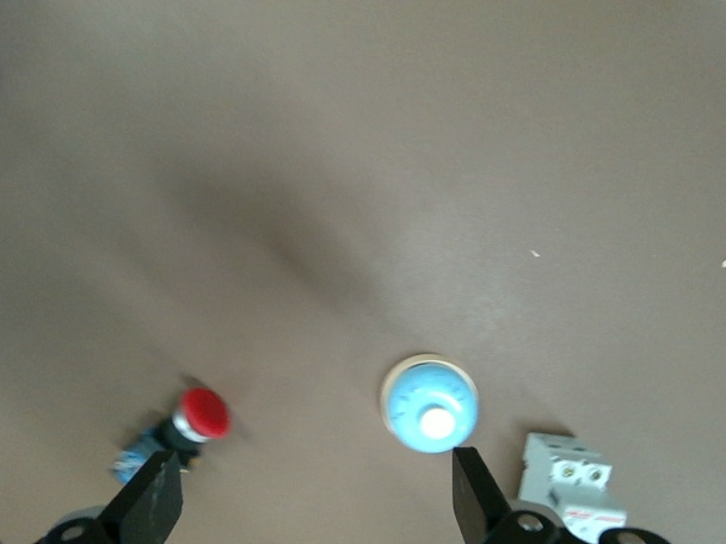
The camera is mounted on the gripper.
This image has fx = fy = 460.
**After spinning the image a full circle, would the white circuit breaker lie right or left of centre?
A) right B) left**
A)

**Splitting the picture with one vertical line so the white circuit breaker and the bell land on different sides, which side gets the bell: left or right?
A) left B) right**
A)

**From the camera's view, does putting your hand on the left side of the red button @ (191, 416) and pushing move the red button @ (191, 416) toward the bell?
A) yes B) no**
A)

